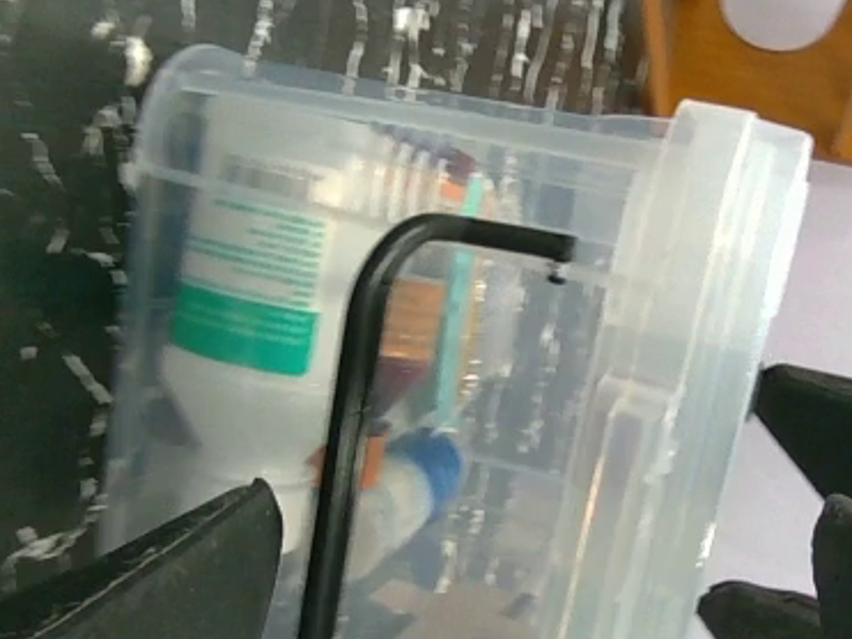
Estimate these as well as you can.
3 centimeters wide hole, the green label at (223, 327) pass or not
yes
